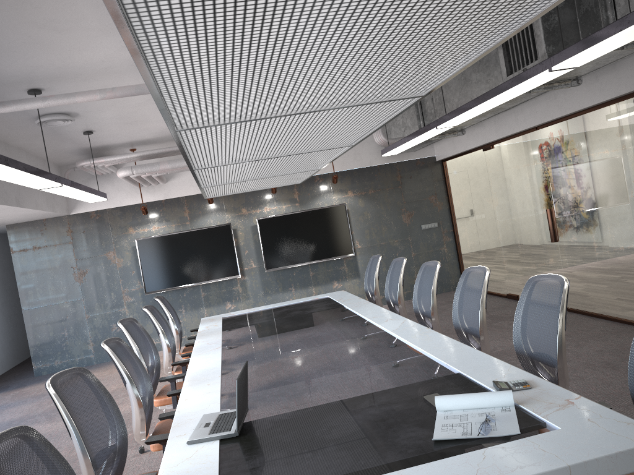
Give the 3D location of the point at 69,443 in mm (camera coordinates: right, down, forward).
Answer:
(-2426, 2020, 5371)

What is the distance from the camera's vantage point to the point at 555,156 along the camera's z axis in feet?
22.5

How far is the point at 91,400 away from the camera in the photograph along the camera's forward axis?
296 cm

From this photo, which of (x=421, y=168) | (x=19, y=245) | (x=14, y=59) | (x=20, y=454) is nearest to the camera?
(x=20, y=454)

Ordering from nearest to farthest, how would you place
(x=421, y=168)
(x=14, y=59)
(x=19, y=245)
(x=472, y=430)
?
1. (x=472, y=430)
2. (x=14, y=59)
3. (x=19, y=245)
4. (x=421, y=168)

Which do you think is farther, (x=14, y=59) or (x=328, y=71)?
(x=14, y=59)

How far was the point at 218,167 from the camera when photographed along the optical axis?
459 cm

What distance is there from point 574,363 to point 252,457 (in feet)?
12.6

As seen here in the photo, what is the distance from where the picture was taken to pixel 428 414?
2.57m

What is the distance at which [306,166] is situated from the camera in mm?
5799

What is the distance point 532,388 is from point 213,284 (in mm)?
7422

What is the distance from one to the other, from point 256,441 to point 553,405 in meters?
1.36

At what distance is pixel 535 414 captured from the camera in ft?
7.74

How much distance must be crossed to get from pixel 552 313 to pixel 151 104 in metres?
4.87

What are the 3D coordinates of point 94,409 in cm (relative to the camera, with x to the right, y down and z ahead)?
(-119, 92, 294)

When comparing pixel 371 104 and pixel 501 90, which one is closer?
pixel 371 104

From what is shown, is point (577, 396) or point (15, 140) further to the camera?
point (15, 140)

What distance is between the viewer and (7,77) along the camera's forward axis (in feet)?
15.0

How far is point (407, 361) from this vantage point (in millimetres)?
3503

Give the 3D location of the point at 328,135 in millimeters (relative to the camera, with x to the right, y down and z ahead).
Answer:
(81, -725, 3883)

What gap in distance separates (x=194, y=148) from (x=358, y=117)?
104 centimetres

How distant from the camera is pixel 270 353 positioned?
14.4 feet

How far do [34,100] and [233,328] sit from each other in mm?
2899
